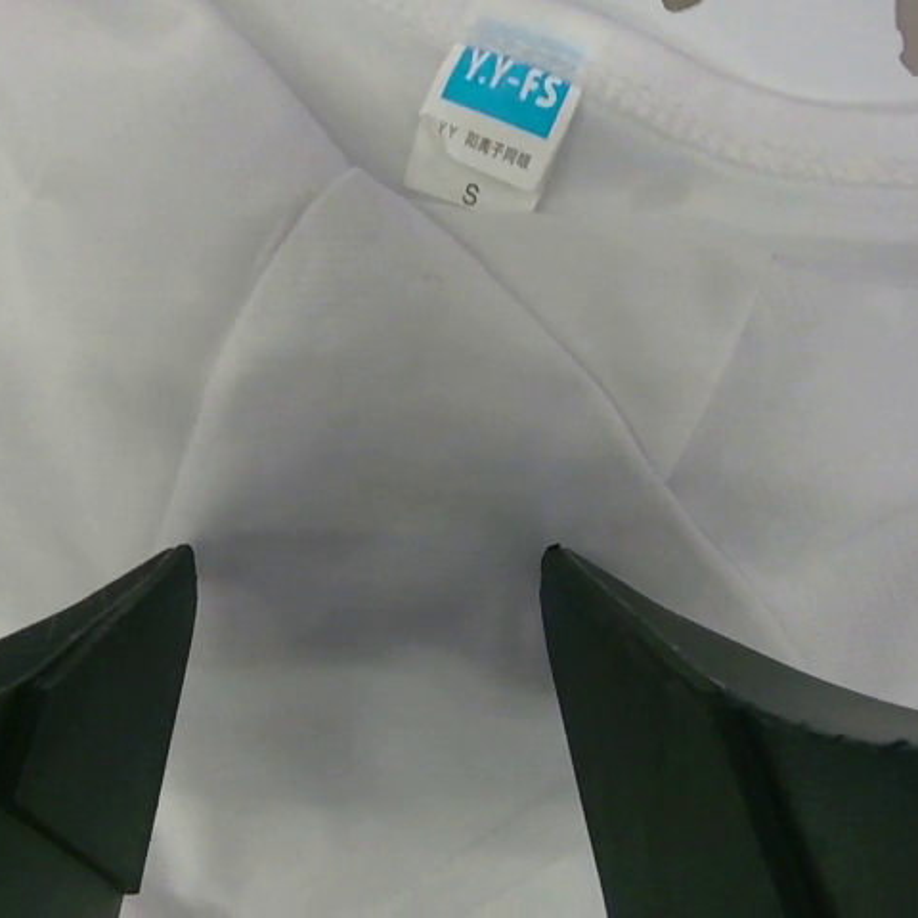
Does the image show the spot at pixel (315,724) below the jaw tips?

yes

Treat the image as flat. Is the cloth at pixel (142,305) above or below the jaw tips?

above

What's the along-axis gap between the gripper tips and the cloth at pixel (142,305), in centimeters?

4.1

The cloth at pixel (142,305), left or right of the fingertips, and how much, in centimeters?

left: 4.5

